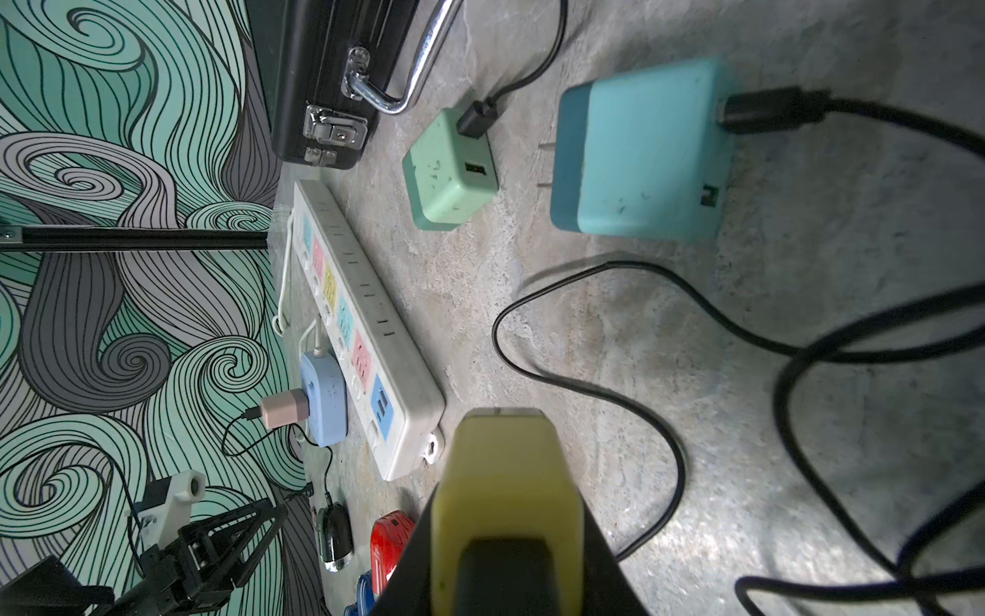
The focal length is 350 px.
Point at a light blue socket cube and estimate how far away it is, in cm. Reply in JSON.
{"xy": [644, 148], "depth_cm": 9.3}
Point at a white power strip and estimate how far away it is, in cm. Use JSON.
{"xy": [391, 383], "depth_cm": 22.4}
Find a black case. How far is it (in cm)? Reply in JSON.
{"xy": [306, 33], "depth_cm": 20.1}
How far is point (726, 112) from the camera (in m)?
0.08
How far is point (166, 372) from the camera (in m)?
0.65
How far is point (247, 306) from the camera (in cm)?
75.9
